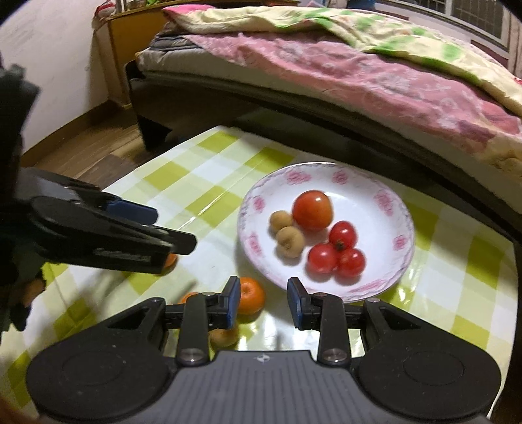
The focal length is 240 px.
Is the small brown fruit near (x=290, y=239)'s width under 1.1 cm?
No
Of the two, the small brown fruit near (x=290, y=239) and the plate near (x=363, y=201), which one is farther back?
The plate
For my lab report, what is the width of the cherry tomato near (x=312, y=212)?
Roughly 4.0 cm
